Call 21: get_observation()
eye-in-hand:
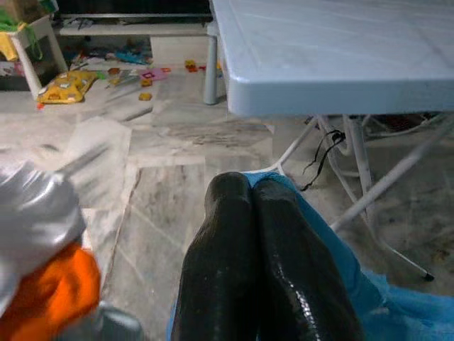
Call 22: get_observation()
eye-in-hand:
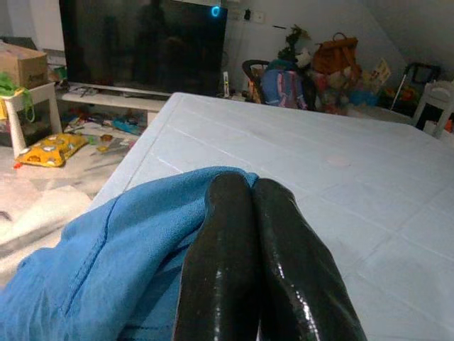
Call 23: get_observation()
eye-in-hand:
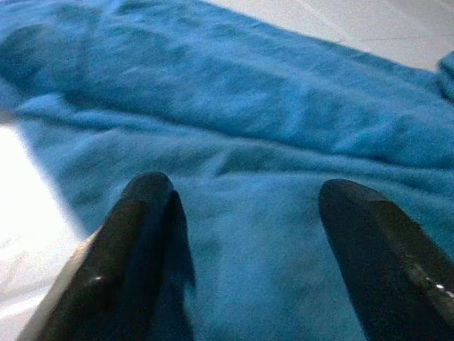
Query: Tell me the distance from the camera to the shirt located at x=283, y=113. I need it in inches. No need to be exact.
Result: 6 inches
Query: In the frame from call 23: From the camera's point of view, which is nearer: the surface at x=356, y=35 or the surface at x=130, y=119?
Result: The surface at x=130, y=119
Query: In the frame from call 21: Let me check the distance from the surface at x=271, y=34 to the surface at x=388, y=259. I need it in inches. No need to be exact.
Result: 34 inches
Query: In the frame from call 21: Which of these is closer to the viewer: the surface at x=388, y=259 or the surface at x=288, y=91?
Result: The surface at x=288, y=91
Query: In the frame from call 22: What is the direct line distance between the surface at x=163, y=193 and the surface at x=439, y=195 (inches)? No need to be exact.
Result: 22 inches
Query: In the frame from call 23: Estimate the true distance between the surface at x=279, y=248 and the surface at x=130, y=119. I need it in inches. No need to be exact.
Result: 3 inches
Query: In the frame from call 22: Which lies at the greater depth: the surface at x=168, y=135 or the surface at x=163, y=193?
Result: The surface at x=168, y=135
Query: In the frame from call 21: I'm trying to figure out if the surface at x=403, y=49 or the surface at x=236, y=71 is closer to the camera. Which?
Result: The surface at x=236, y=71
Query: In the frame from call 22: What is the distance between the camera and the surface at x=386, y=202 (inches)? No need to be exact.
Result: 18 inches
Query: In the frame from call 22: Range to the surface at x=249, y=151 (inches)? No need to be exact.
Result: 23 inches
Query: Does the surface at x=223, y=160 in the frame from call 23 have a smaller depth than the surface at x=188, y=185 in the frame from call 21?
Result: Yes
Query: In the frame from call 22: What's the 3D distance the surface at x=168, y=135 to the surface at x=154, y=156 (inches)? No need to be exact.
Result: 4 inches
